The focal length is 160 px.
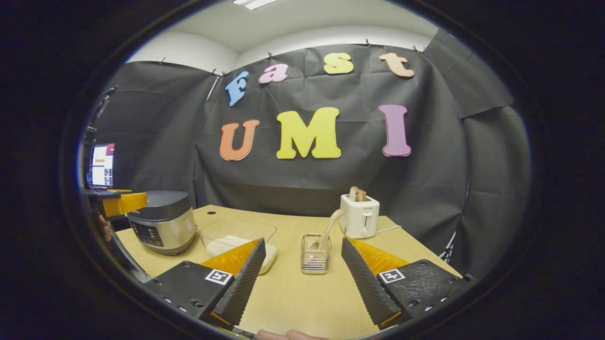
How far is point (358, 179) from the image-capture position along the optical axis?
722mm

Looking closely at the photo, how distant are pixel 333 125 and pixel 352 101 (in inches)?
7.48

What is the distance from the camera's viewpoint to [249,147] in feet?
2.96

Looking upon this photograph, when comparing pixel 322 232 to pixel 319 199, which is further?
pixel 319 199

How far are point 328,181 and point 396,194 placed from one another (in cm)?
36.0

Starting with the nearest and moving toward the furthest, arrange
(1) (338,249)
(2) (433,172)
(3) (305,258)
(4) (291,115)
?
(3) (305,258) < (1) (338,249) < (2) (433,172) < (4) (291,115)

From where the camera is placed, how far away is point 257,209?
0.92 meters

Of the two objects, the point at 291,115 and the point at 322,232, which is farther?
the point at 291,115

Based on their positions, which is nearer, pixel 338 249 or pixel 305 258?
pixel 305 258

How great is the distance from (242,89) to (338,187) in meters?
1.05

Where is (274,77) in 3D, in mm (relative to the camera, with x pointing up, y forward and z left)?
(820, 812, 172)

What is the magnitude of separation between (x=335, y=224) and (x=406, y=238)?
33.6 centimetres

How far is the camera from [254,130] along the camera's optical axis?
2.907ft

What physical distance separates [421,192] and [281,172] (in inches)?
30.06

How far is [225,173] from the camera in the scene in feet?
3.14

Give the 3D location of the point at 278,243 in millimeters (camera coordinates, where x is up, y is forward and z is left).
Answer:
(-239, 510, 78)

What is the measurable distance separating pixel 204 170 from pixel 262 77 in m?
0.89

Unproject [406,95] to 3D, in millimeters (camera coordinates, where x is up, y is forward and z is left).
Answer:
(546, 556, -574)

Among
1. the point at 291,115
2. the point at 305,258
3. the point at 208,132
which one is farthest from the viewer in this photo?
the point at 208,132

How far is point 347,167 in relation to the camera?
72.6 cm

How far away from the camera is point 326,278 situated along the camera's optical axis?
31.1 centimetres

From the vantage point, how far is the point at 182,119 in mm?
855

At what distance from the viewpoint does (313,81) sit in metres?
0.73
